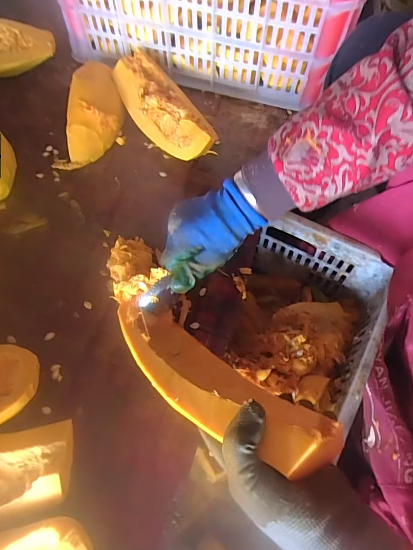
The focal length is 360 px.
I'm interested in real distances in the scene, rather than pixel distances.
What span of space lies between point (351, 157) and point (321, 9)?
327 millimetres

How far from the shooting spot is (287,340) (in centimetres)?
53.0

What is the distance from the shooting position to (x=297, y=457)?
10.05 inches

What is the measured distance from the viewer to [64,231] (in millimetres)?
503

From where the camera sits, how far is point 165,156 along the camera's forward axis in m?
0.58

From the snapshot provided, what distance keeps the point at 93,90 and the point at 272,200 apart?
0.39 meters

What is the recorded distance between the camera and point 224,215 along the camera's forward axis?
376 millimetres

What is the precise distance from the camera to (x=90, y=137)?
21.97 inches

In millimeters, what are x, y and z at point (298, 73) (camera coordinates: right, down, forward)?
(154, -338, 597)

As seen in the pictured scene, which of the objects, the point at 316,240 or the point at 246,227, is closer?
the point at 246,227

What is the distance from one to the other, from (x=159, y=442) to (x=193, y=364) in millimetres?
94

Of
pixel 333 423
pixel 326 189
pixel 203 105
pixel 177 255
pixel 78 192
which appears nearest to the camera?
pixel 333 423

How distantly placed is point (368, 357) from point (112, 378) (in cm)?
32.3

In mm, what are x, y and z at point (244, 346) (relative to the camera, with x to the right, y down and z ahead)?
(58, 110, 544)

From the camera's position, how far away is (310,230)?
562mm

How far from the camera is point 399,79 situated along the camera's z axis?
279mm

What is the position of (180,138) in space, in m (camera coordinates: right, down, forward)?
(-0.040, -0.208, 0.543)

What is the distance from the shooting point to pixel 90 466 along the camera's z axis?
1.201 ft

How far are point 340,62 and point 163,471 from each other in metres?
0.53

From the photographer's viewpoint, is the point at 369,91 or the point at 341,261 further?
the point at 341,261

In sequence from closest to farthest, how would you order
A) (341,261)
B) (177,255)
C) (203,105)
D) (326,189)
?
(326,189) → (177,255) → (341,261) → (203,105)

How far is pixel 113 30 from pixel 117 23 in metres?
0.02

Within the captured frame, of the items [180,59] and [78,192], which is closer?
[78,192]
